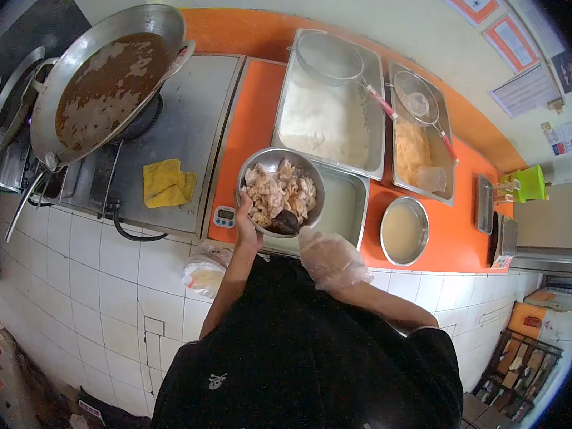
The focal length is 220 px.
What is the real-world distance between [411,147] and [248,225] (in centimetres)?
73.0

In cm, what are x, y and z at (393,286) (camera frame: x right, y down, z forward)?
(93.4, 61.9, 166.3)

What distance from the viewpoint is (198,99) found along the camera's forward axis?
637 millimetres

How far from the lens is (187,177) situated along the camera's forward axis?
61.4 centimetres

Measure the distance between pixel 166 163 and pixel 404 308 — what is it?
2.395 ft

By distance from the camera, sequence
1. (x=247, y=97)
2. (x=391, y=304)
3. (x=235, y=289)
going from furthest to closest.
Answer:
(x=247, y=97) → (x=235, y=289) → (x=391, y=304)

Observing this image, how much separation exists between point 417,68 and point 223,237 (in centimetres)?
99.3

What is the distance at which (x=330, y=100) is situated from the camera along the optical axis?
668 millimetres

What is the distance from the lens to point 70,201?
0.516 meters

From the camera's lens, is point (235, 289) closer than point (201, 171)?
Yes

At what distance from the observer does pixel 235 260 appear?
16.48 inches

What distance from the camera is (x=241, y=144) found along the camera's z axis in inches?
25.32

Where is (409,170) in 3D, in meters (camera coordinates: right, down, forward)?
(0.480, -0.169, 0.741)

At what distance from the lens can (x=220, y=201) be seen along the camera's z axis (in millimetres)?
626

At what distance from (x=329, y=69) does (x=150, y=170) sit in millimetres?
697

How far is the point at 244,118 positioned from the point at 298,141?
19.1 centimetres

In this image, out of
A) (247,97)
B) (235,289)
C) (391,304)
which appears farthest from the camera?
(247,97)

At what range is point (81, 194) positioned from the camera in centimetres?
50.5

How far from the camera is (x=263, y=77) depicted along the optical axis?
0.662 metres

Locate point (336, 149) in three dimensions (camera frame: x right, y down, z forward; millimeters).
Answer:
(169, -211, 689)

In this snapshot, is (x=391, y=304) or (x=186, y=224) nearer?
(x=391, y=304)

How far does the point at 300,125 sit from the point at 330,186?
21.6cm

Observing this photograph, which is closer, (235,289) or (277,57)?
(235,289)
